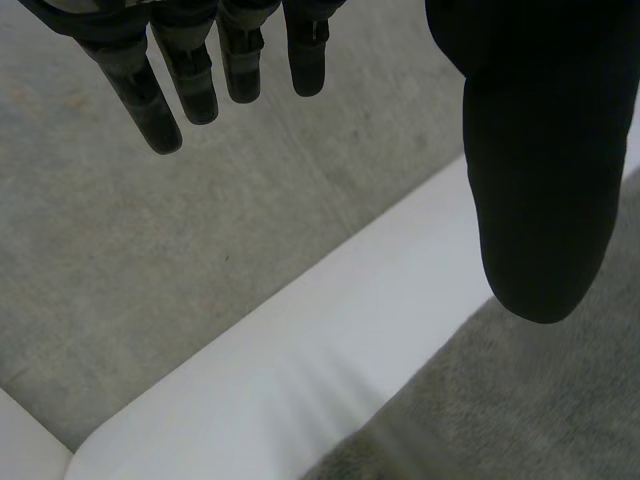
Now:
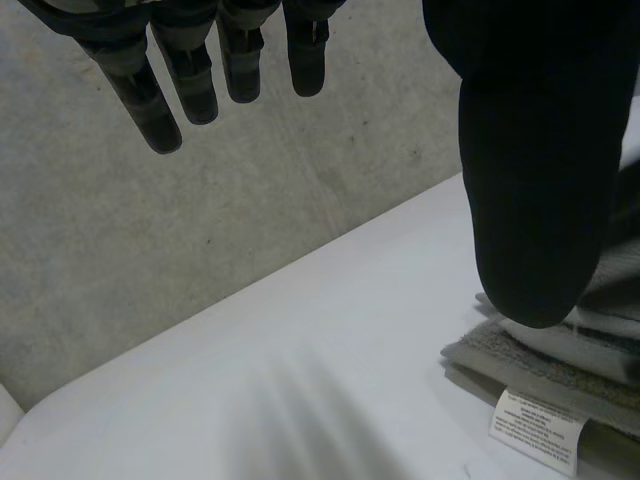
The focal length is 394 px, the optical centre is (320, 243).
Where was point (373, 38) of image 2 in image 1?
[364, 27]
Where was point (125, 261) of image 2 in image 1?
[147, 290]
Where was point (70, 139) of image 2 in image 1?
[74, 176]
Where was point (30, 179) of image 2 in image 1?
[41, 222]
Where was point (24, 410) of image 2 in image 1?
[72, 451]
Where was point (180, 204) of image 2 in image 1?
[193, 225]
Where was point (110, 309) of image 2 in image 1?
[139, 339]
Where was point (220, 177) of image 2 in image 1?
[229, 192]
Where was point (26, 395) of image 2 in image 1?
[70, 436]
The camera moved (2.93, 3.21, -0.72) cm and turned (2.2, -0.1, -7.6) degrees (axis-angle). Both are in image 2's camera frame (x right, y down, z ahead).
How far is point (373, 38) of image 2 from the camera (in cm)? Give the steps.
In image 1: (364, 27)
Lens distortion: small
Corrected for the turn = (364, 27) rotated by (-2.2, 0.1, 7.6) degrees = (390, 54)
Disparity in x = 390 − 373 = 17 px
Pixels from centre = 390 − 320 = 70 px
Depth = (focal length × move right − pixels from centre × move ahead) ÷ disparity = (394 × 2.93 − 70 × (-0.72)) ÷ 17 = (1154.42 − (-50.4)) ÷ 17 = 1204.82 ÷ 17 = 70.9 cm
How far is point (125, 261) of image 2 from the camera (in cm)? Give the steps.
In image 1: (147, 290)
Lens distortion: small
Corrected for the turn = (147, 290) rotated by (-2.2, 0.1, 7.6) degrees = (141, 282)
Disparity in y = 282 − 261 = 21 px
Pixels from centre = 282 − 243 = 39 px
Depth = (focal length × move down − pixels from centre × move ahead) ÷ disparity = (394 × 3.21 − 39 × (-0.72)) ÷ 21 = (1264.74 − (-28.08)) ÷ 21 = 1292.82 ÷ 21 = 61.6 cm
